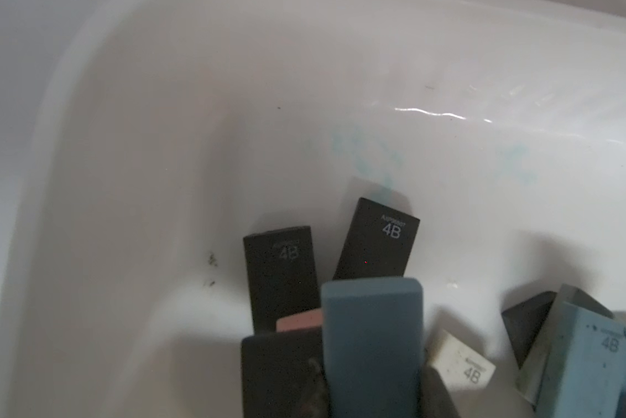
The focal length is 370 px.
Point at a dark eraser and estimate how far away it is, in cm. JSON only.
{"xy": [380, 236], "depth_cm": 14.3}
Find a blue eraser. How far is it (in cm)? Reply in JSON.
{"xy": [373, 310], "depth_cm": 8.8}
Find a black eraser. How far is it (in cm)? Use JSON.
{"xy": [274, 356], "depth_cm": 10.9}
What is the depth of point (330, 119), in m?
0.153
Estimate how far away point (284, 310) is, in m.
0.137
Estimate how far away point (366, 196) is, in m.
0.154
